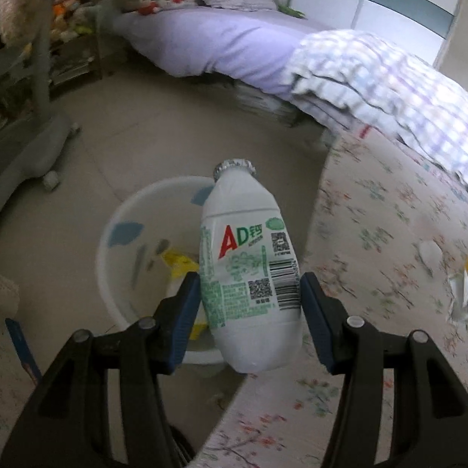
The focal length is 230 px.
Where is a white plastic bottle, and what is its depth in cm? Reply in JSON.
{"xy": [248, 262], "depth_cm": 11.2}
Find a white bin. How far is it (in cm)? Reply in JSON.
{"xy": [120, 254], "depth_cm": 21.6}
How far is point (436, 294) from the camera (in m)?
0.209
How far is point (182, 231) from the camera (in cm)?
30.5
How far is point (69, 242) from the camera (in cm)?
47.6
